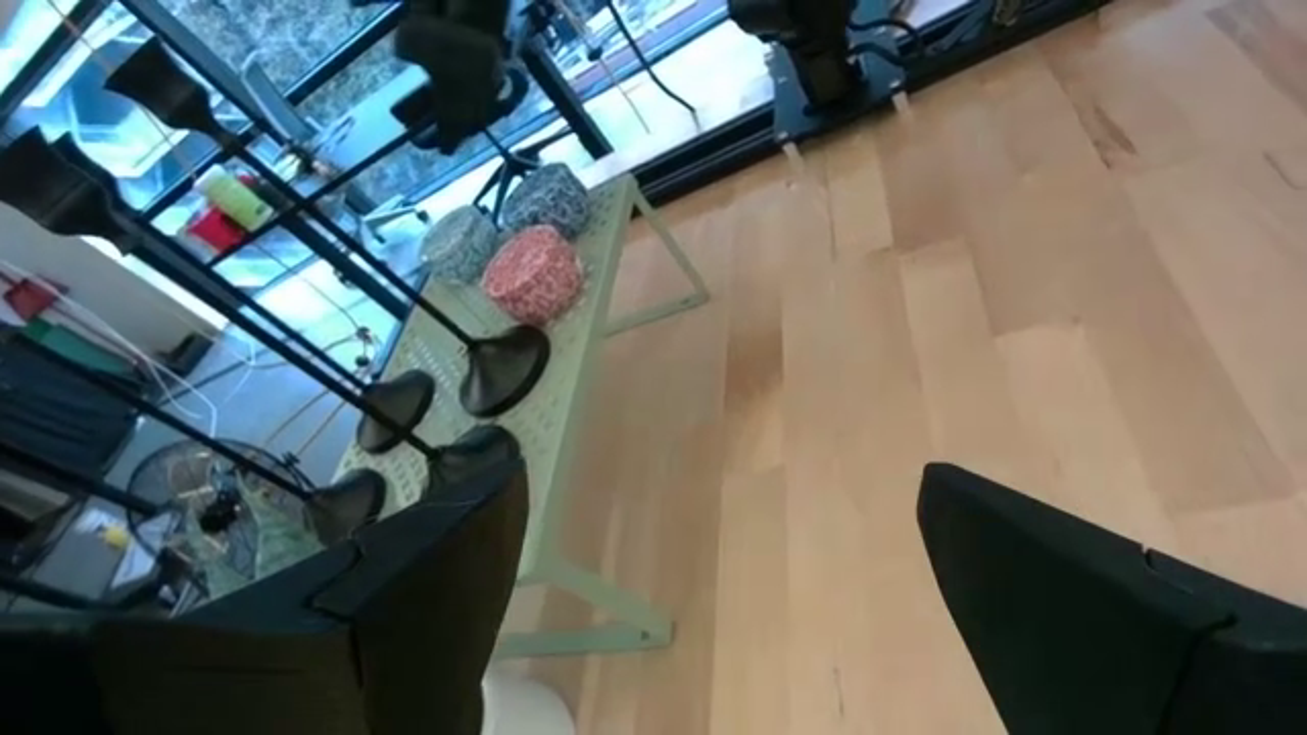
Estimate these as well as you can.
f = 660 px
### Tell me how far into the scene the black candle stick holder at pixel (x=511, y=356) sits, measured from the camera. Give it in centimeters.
40.9 cm

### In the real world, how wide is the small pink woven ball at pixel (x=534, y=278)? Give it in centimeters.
5.9 cm

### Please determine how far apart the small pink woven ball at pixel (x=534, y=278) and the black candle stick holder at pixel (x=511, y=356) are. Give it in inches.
2.0 in

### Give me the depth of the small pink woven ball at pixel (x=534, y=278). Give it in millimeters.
409 mm

